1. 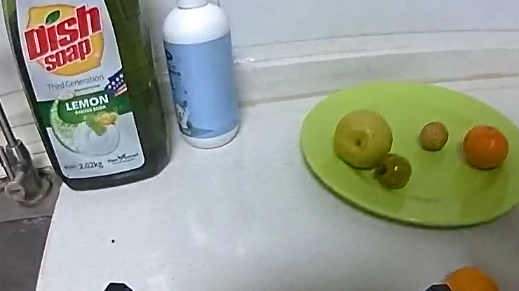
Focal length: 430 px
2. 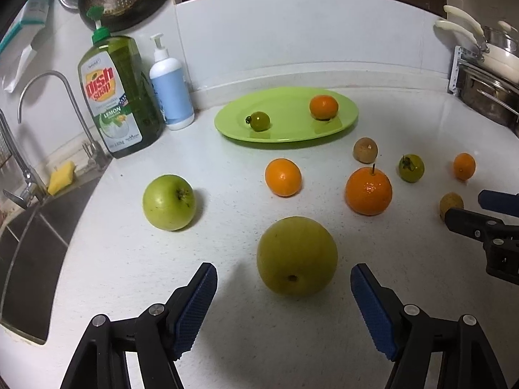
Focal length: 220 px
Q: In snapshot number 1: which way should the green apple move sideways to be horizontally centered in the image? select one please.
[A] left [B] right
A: A
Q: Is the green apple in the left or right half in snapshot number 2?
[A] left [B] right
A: A
